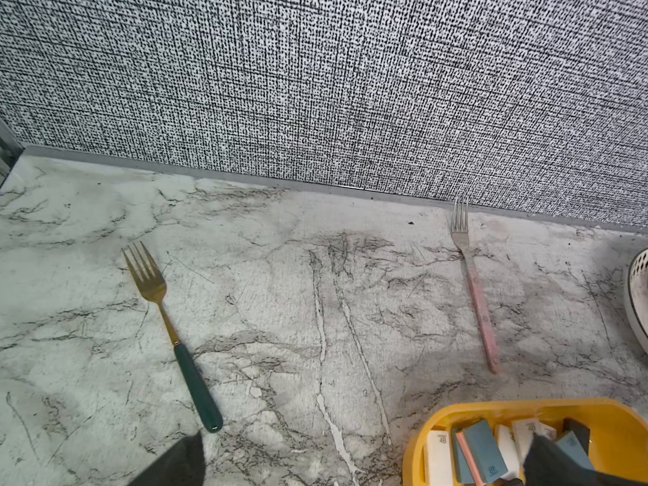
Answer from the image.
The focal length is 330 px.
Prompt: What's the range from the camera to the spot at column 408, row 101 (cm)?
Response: 37.1

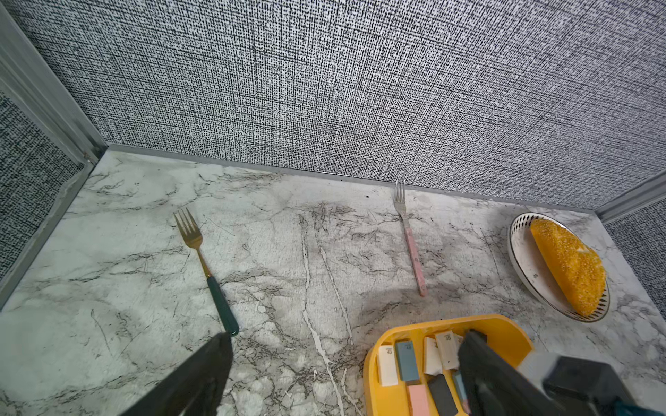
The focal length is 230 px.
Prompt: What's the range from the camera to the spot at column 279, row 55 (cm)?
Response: 32.7

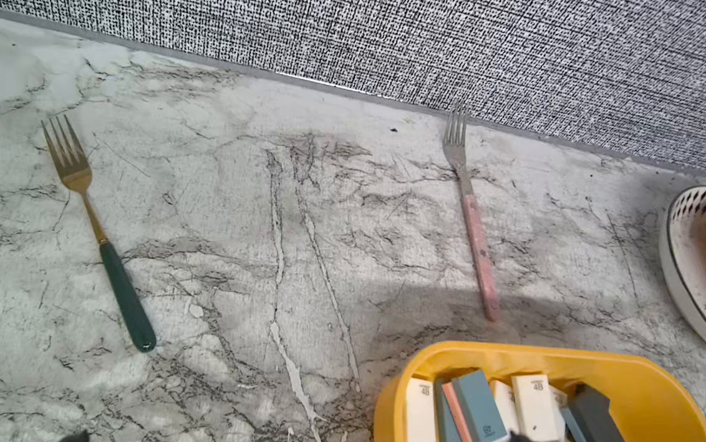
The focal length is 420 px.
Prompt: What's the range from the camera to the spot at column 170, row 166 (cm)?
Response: 33.7

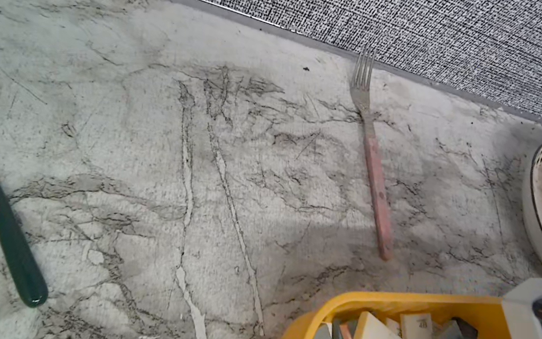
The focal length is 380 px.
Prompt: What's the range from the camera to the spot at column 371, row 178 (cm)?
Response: 38.6

